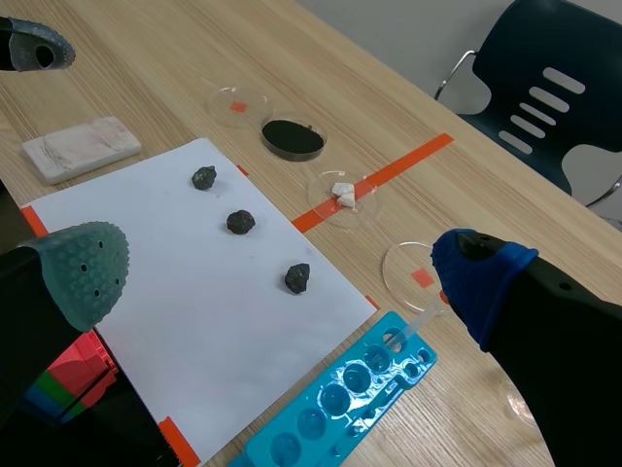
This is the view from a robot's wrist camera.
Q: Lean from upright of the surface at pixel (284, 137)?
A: 86 degrees
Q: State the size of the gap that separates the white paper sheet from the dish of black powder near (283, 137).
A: 0.06 meters
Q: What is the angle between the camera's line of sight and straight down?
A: 38 degrees
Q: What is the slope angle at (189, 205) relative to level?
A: 1 degree
